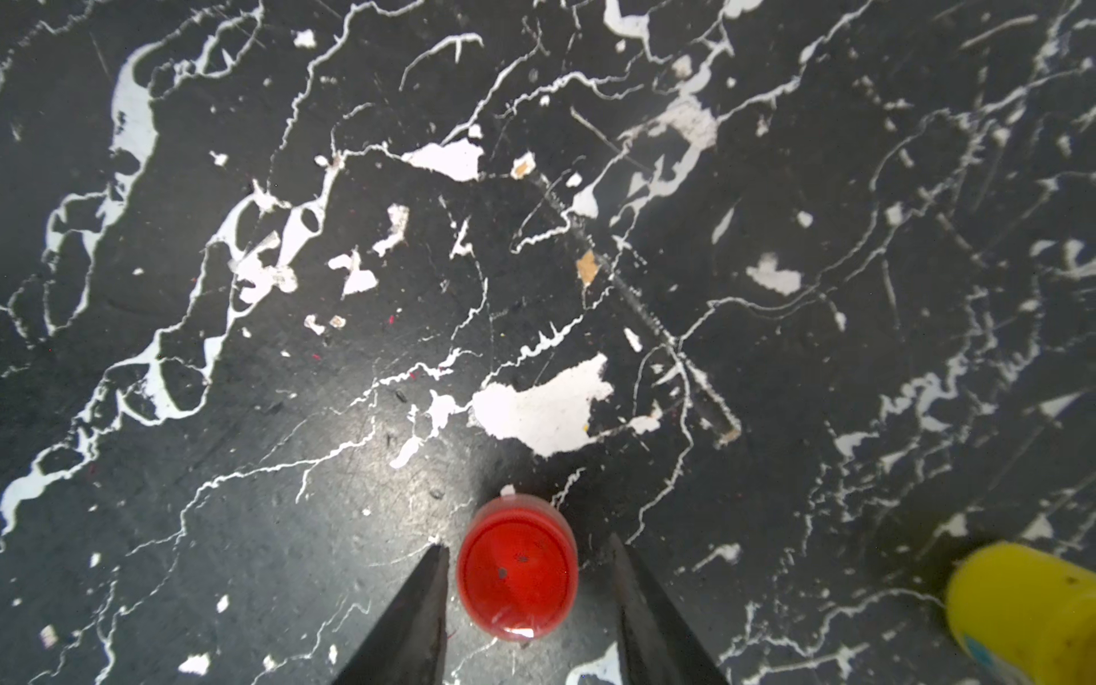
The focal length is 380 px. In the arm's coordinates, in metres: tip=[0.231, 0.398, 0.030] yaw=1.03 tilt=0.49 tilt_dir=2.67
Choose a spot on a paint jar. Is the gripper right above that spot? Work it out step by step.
Paint jar: pixel (519, 550)
Where the gripper would land: (535, 562)
Gap right in the image: about -0.004 m
Gap up in the image: about 0.002 m
Image right, in the arm's axes = (cos(yaw), sin(yaw)) = (cos(1.03), sin(1.03)) = (0.515, 0.857)
Image up, in the arm's axes = (-sin(yaw), cos(yaw)) = (-0.857, 0.515)
Move = gap right * image right + gap up * image up = -0.004 * (0.515, 0.857) + 0.002 * (-0.857, 0.515) = (-0.004, -0.002) m
Goal = tip + move = (0.231, 0.398) + (-0.004, -0.002) = (0.227, 0.396) m
Distance to move = sqrt((-0.004)^2 + (-0.002)^2) = 0.004 m
Lined up (within 0.02 m)? 0.004 < 0.02, so yes
